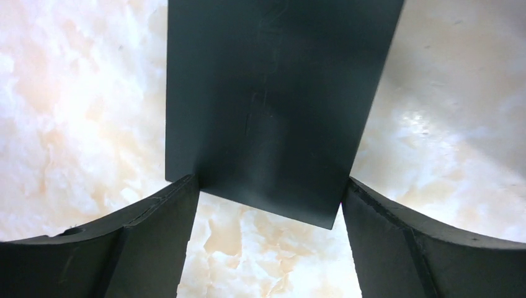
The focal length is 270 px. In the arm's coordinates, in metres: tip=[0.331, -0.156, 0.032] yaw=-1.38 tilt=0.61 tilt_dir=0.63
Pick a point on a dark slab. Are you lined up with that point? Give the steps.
Dark slab: pixel (276, 61)
Where the gripper would land if lowered straight down: (267, 183)
Offset right in the image ≈ 0.006 m
Offset up in the image ≈ 0.064 m
Image right, in the arm's axes = (cos(yaw), sin(yaw)) = (cos(-1.38), sin(-1.38)) = (0.190, -0.982)
Image up, in the arm's axes = (-sin(yaw), cos(yaw)) = (0.982, 0.190)
Move = offset right * image right + offset up * image up = 0.006 * (0.190, -0.982) + 0.064 * (0.982, 0.190) = (0.064, 0.006) m
Target = tip + move = (0.331, -0.156) + (0.064, 0.006) = (0.395, -0.150) m
Length of the move = sqrt(0.064^2 + 0.006^2) = 0.064 m
Lined up (within 0.02 m)? 0.064 >= 0.02, so no
